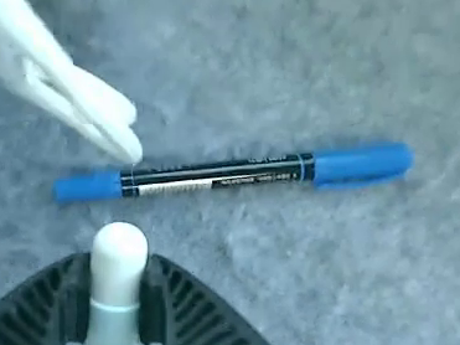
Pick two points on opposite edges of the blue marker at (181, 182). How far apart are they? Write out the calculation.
Actual size ≈ 14.3 cm
Opposite edges: (53, 196), (414, 159)
Apparent size = √((414 − 53)² + (196 − 159)²) = 363 px
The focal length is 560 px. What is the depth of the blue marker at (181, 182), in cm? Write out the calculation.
Distance from the camera = focal length × actual size / apparent size = 560 × 14.3 / 363 = 22.1 cm
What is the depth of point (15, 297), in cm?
11.0
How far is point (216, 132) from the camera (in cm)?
22.9
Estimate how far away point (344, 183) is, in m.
0.230
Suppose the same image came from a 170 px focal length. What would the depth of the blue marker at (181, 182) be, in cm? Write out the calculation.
Distance from the camera = focal length × actual size / apparent size = 170 × 14.3 / 363 = 6.7 cm
